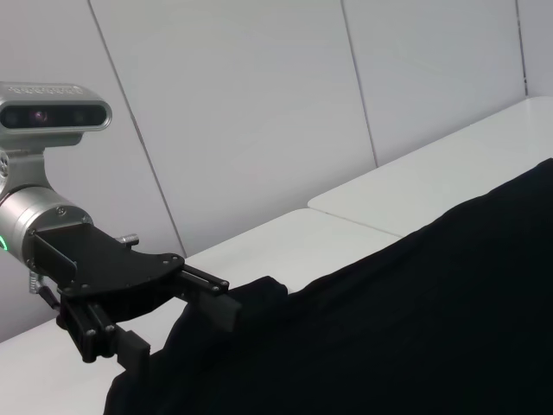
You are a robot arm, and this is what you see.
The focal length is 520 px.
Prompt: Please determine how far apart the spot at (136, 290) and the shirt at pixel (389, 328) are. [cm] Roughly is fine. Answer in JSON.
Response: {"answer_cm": 25}

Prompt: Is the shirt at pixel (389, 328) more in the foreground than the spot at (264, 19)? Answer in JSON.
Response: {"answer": true}

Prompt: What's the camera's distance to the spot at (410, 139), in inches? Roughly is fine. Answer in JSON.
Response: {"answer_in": 40}

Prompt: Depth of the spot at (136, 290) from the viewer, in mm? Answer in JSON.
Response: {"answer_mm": 359}

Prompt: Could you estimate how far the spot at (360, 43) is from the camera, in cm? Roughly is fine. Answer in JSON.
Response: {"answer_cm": 92}

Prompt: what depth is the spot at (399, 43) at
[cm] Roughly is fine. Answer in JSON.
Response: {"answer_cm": 95}

